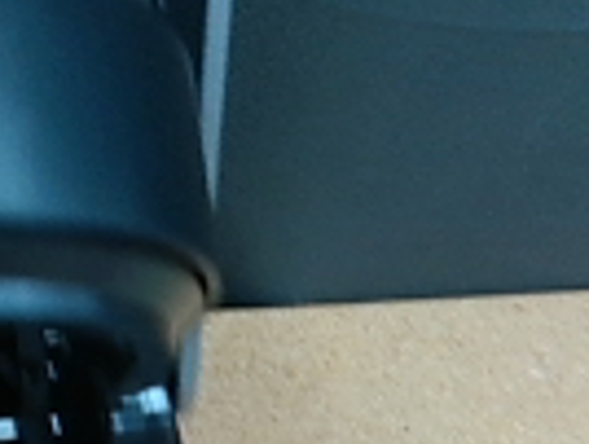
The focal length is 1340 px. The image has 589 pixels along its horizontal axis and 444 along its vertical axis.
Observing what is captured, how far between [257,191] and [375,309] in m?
0.11

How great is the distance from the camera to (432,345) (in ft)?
2.14

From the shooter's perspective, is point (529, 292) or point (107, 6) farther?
point (529, 292)

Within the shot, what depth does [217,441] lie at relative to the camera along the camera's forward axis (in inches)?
23.08

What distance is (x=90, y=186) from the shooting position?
15.5cm

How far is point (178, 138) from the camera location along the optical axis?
0.17m

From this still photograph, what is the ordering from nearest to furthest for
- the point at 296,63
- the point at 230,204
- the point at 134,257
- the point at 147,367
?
the point at 134,257, the point at 147,367, the point at 296,63, the point at 230,204

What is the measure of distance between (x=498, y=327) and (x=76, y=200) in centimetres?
53.3

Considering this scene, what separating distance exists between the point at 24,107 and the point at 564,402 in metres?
0.52

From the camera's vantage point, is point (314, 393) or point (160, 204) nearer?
point (160, 204)

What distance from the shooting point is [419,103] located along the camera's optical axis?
1.804 feet

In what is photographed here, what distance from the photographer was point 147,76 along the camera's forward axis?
171 millimetres

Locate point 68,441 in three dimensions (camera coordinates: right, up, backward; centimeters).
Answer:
(-4.1, -4.0, -24.0)

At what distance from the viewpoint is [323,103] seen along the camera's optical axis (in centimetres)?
54.3

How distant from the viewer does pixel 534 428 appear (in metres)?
0.63

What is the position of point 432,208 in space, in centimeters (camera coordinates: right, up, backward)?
(6.2, 0.6, -61.0)

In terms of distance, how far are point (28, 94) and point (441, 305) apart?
531 mm

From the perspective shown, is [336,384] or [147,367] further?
[336,384]

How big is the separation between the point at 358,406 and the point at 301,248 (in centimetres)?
7.7

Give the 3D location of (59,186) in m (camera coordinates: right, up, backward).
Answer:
(-0.027, 0.004, -0.152)

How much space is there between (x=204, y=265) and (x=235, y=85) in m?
0.36

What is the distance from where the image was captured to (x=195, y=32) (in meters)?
0.21

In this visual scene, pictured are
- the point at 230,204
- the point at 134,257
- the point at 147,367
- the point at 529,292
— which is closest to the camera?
the point at 134,257
